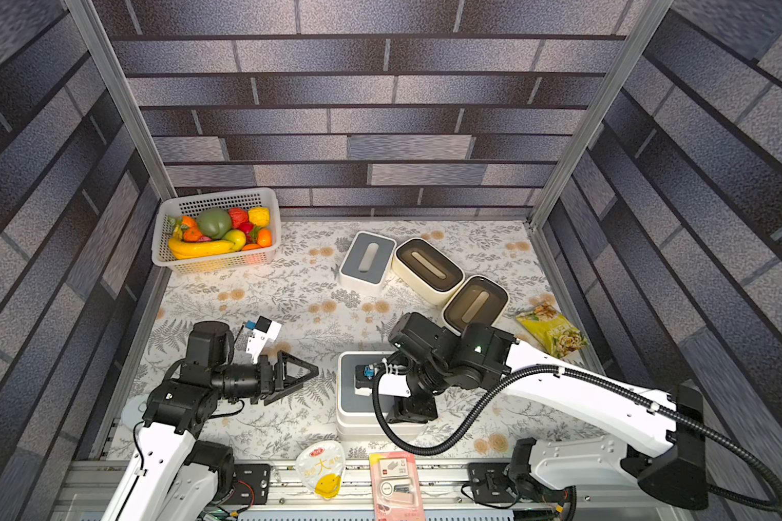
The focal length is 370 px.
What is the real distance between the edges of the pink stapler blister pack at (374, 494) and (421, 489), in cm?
9.6
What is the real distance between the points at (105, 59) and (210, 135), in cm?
28.0
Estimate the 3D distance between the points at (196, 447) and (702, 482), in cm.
71.3
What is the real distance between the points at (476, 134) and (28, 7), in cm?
102.2
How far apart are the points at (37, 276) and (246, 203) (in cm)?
60.7
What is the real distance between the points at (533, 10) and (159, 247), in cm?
108.6
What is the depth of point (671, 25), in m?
0.766
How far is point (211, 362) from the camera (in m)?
0.586
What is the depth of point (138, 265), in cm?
102.9
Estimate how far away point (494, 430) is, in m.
0.823
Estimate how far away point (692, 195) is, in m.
0.712
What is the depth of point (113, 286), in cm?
91.4
